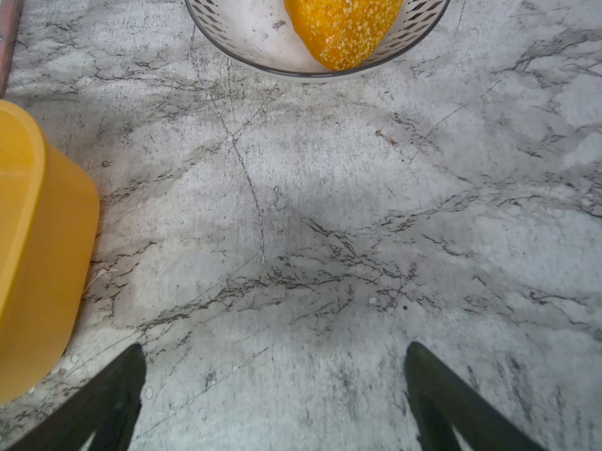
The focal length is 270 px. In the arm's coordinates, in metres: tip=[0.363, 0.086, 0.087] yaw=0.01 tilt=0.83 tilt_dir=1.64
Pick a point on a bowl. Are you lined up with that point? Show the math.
Bowl: pixel (236, 7)
Going straight down, the gripper lands at: (283, 344)
Error right in the image ≈ -0.042 m
Error up in the image ≈ 0.257 m
Image right, in the arm's axes = (cos(yaw), sin(yaw)) = (cos(0.01), sin(0.01)) = (1.000, 0.010)
Image up, in the arm's axes = (-sin(yaw), cos(yaw)) = (-0.010, 1.000)
Move = error right × image right + error up × image up = -0.042 × (1.000, 0.010) + 0.257 × (-0.010, 1.000) = (-0.045, 0.257) m
New position = tip + move = (0.363, 0.086) + (-0.045, 0.257) = (0.318, 0.343) m
Distance to move = √((-0.045)² + 0.257²) = 0.261 m
Lined up (within 0.02 m)? 0.261 ≥ 0.02, so no
